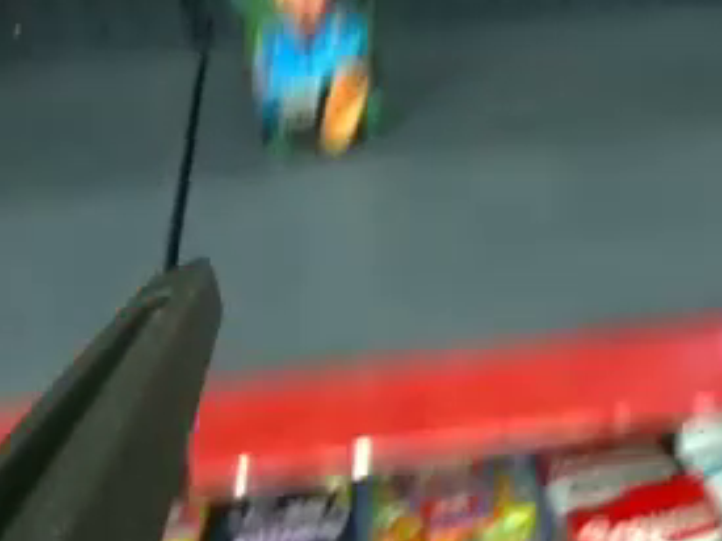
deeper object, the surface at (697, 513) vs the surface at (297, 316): the surface at (697, 513)
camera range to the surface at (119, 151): 48.3 cm
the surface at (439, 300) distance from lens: 35.7 cm
